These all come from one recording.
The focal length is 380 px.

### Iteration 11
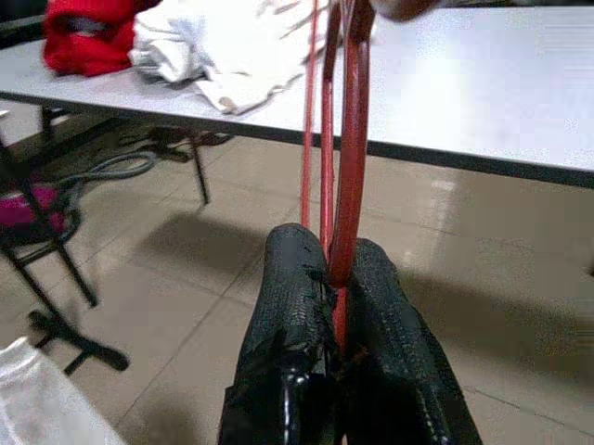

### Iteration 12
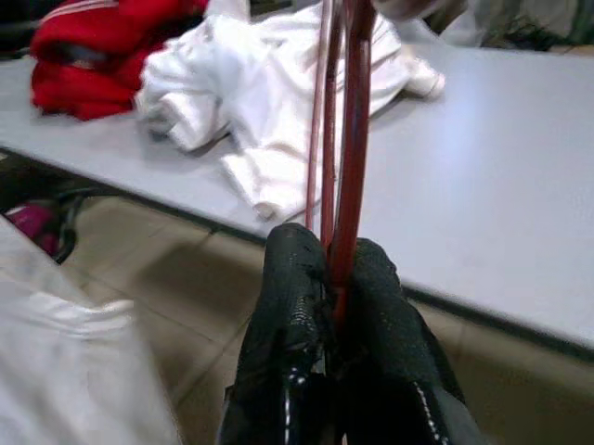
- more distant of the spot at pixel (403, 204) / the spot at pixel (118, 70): spot at pixel (118, 70)
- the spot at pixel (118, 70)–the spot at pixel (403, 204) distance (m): 0.423
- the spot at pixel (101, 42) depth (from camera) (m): 0.479
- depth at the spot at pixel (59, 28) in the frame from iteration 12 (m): 0.471
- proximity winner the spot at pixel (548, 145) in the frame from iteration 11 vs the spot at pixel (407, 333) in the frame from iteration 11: spot at pixel (407, 333) in the frame from iteration 11
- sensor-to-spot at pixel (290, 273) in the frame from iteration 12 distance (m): 0.069
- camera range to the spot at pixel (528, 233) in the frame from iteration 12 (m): 0.260
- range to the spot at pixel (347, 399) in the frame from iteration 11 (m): 0.062
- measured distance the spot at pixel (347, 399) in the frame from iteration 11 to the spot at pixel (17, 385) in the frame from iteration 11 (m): 0.373
